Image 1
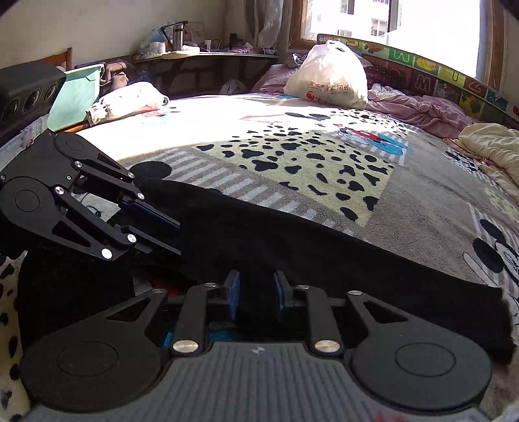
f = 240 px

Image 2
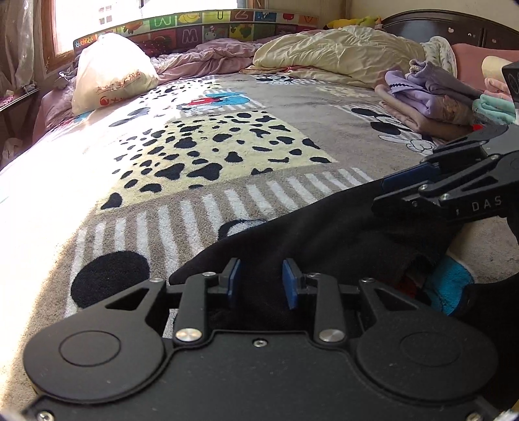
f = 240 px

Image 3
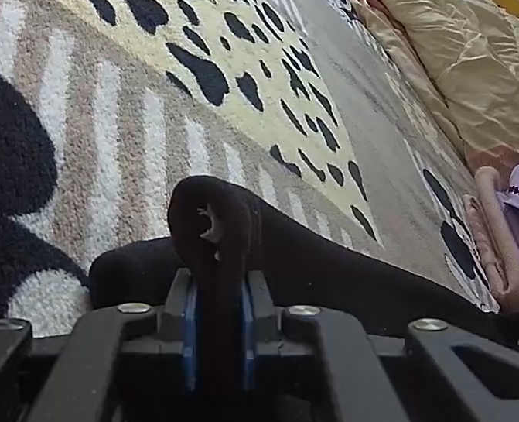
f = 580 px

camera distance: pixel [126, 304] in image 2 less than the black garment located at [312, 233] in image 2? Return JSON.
{"estimate": true}
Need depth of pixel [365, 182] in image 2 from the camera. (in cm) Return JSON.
{"estimate_cm": 26.8}
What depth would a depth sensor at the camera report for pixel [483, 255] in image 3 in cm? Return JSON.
{"estimate_cm": 64.2}
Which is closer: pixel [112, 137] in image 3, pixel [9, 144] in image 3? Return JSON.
{"estimate": "pixel [9, 144] in image 3"}
